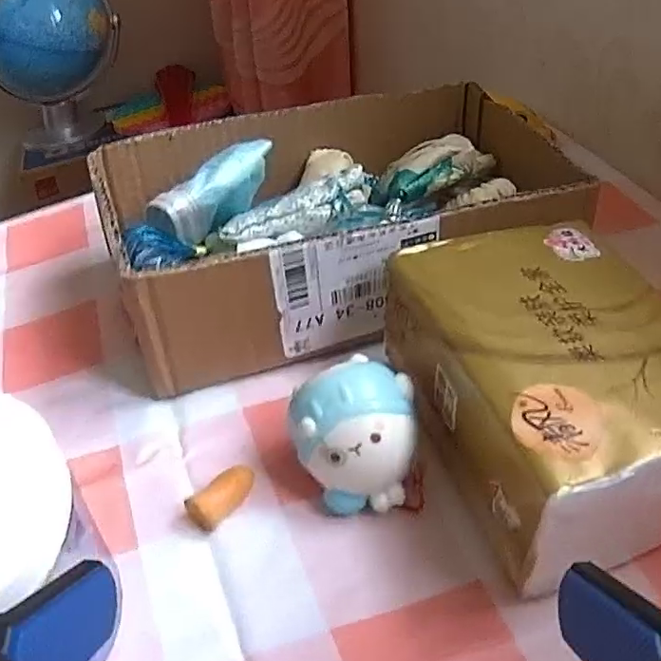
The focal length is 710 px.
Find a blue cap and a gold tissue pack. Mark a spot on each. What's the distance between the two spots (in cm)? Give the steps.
Blue cap: pixel (352, 392), depth ≈ 24.5 cm
Gold tissue pack: pixel (564, 389), depth ≈ 21.8 cm
Gap across the image ≈ 6.7 cm
Depth gap = 24.5 - 21.8 = 2.7 cm
Total distance = √(gap across the image² + depth gap²) = √(6.7² + 2.7²) = 7.2 cm
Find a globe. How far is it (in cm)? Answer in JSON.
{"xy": [49, 40], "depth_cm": 85.5}
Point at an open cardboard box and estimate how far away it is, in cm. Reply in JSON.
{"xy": [212, 325], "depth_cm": 28.9}
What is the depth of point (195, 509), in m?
0.26
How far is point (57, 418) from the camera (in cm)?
30.8
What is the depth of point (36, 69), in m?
0.88
